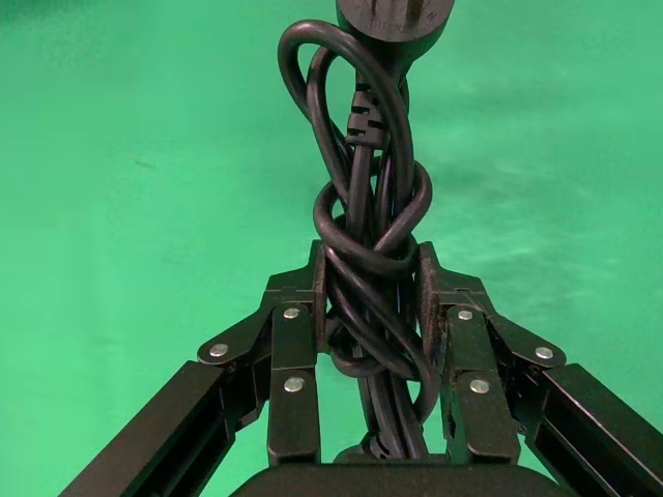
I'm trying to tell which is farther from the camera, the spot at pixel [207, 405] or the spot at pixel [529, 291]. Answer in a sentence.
It's the spot at pixel [529, 291].
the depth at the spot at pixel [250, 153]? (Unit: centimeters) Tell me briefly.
About 25.5 centimeters from the camera.
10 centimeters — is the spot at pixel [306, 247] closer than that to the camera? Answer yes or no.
no
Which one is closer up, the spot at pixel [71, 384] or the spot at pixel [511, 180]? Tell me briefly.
The spot at pixel [511, 180], it seems.
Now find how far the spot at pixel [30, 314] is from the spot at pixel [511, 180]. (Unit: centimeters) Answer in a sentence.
That's roughly 30.8 centimeters.
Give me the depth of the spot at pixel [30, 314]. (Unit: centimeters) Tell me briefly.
About 29.8 centimeters.
